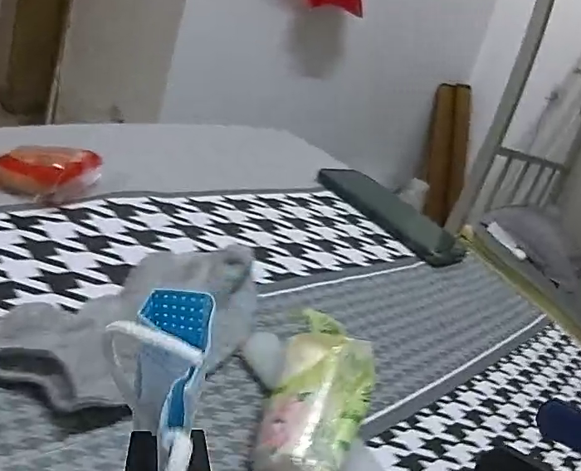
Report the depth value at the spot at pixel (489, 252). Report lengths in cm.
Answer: 147 cm.
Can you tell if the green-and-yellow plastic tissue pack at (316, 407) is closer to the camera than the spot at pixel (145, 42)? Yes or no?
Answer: Yes.
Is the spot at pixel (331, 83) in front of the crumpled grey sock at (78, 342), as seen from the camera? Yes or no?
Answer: No.
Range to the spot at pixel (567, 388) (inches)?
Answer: 15 in.
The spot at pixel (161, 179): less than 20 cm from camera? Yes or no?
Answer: No.
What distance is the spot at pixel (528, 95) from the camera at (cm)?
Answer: 218 cm.
